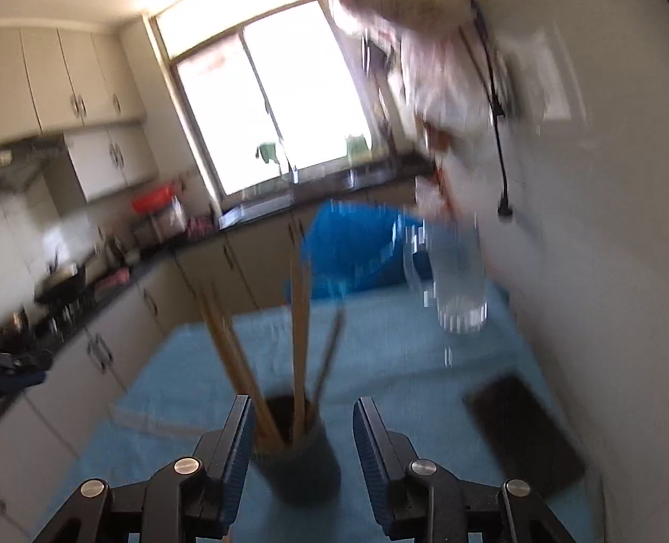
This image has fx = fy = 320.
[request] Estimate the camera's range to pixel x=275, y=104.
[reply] 189.4 cm.
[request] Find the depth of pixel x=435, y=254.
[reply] 44.1 cm.
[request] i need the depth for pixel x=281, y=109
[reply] 190.8 cm.
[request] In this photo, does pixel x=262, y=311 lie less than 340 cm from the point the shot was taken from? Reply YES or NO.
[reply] YES.
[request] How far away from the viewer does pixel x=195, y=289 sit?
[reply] 174.4 cm.
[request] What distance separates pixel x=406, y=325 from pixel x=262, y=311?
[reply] 137.6 cm.
